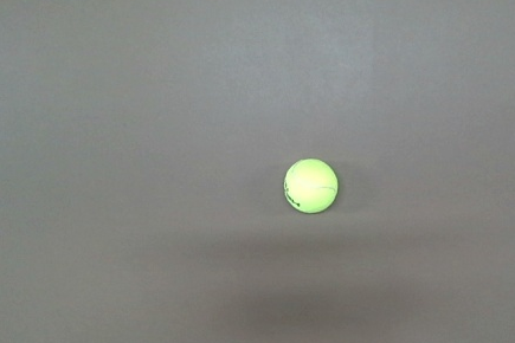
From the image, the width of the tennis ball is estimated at 6.2 centimetres.
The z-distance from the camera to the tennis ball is 53.3 centimetres.
